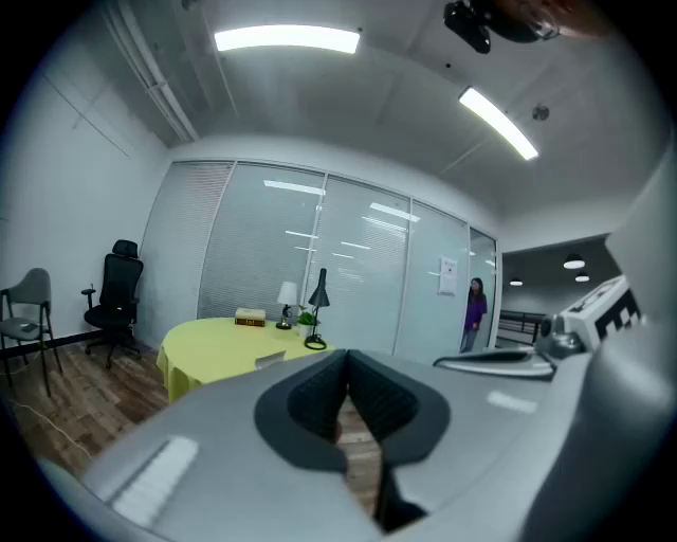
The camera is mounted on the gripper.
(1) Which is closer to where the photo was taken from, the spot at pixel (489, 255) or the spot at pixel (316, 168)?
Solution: The spot at pixel (316, 168).
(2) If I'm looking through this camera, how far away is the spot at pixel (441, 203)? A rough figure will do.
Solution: 2.0 m.
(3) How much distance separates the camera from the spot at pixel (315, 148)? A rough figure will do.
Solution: 1.7 m.
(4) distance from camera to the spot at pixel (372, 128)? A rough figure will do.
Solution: 1.9 m.
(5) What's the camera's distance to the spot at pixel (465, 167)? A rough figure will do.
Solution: 2.2 m.
